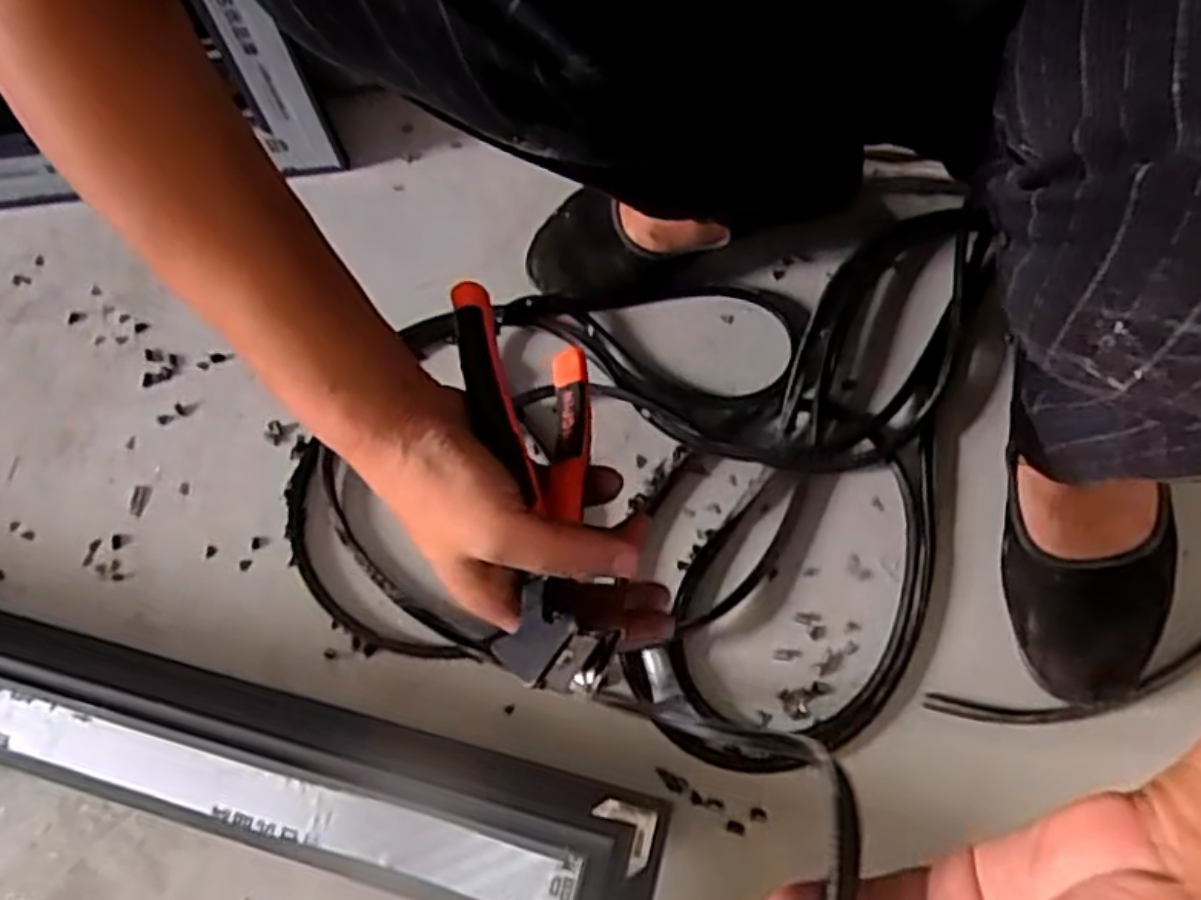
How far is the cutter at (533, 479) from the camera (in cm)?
37.5
